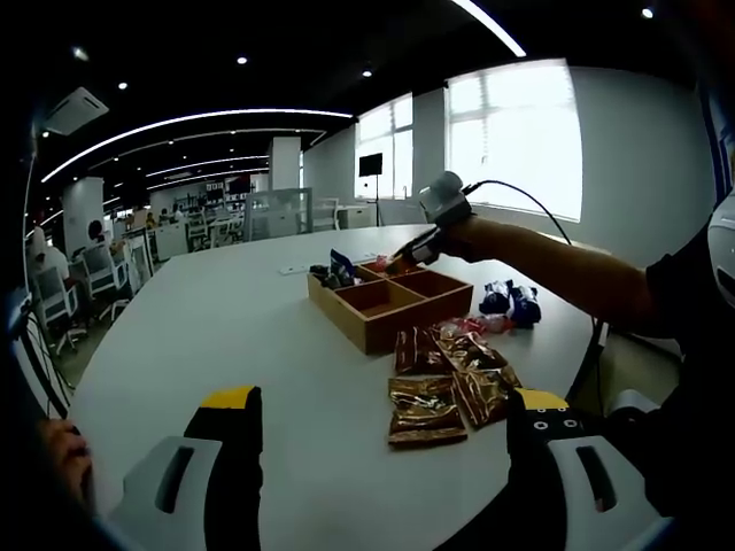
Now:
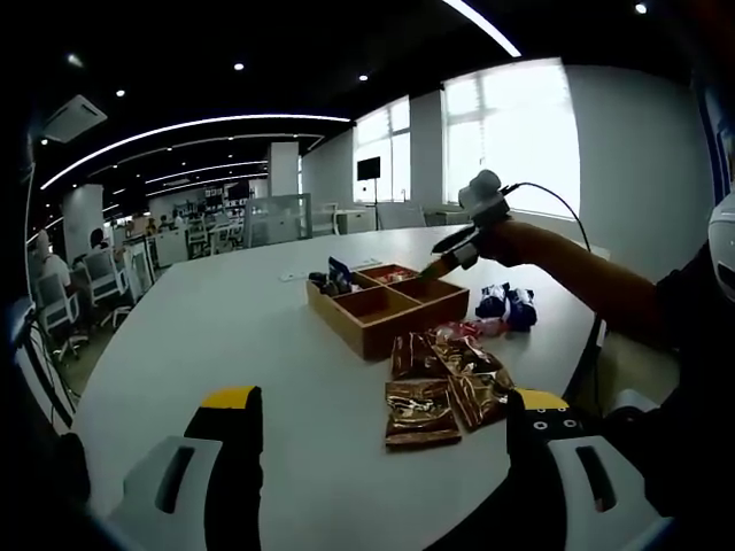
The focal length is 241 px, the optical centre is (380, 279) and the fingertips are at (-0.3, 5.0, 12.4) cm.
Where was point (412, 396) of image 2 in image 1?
[416, 392]
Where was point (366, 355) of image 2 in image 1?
[369, 349]
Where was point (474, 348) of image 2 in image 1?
[479, 344]
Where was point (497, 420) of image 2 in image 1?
[502, 418]
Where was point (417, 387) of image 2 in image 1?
[421, 383]
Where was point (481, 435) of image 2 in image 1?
[486, 434]
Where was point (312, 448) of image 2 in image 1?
[313, 446]
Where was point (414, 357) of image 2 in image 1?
[418, 352]
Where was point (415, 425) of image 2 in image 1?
[419, 422]
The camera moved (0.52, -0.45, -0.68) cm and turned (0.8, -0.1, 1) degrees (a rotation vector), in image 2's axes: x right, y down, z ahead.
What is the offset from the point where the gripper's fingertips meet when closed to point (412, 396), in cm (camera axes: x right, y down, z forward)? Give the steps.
Same point in image 1: (416, 392)
Lens distortion: small
Corrected for the turn = (416, 392) rotated by (-0.8, 0.1, -1) degrees = (419, 396)
Disparity in x = 419 − 412 = 7 px, too small to triangulate
Depth ≈ 20.8 cm
Right of the camera ≈ 2.9 cm
Down from the camera ≈ 11.1 cm
Offset = (right, down, depth) − fingertips = (2.9, 11.1, 20.8) − (-0.3, 5.0, 12.4) = (3.2, 6.1, 8.4) cm
If I closed now, would that point be between the fingertips? no
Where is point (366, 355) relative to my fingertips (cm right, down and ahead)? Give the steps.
Same point in image 1: (369, 349)
Lens distortion: small
Corrected for the turn = (369, 349) rotated by (-0.8, 0.1, -1) degrees = (371, 353)
Disparity in x = 371 − 366 = 5 px, too small to triangulate
Depth ≈ 28.1 cm
Right of the camera ≈ -1.7 cm
Down from the camera ≈ 9.2 cm
Offset = (right, down, depth) − fingertips = (-1.7, 9.2, 28.1) − (-0.3, 5.0, 12.4) = (-1.4, 4.2, 15.7) cm
If I closed now, would that point be between the fingertips? no
